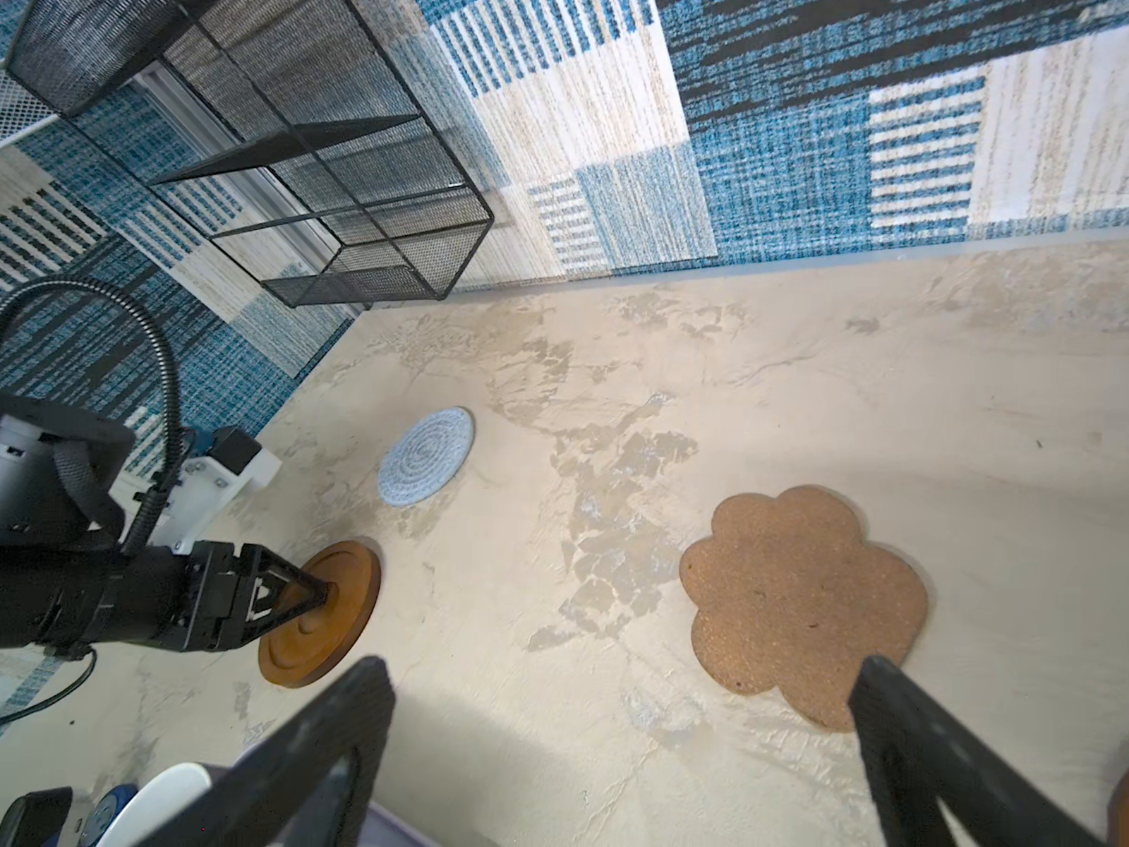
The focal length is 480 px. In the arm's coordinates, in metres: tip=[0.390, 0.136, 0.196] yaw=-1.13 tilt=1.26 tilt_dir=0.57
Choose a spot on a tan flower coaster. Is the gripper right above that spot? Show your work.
Tan flower coaster: pixel (804, 593)
Going straight down, the gripper lands at: (771, 810)
Gap right in the image ≈ 0.038 m
Gap up in the image ≈ 0.085 m
Image right, in the arm's axes = (cos(yaw), sin(yaw)) = (cos(-1.13), sin(-1.13)) = (0.427, -0.904)
Image up, in the arm's axes = (-sin(yaw), cos(yaw)) = (0.904, 0.427)
Move = gap right · image right + gap up · image up = 0.038 · (0.427, -0.904) + 0.085 · (0.904, 0.427) = (0.093, 0.002) m
Goal = tip + move = (0.390, 0.136) + (0.093, 0.002) = (0.483, 0.138) m
Length of the move = √(0.093² + 0.002²) = 0.093 m
Lined up (within 0.02 m)? 0.093 ≥ 0.02, so no
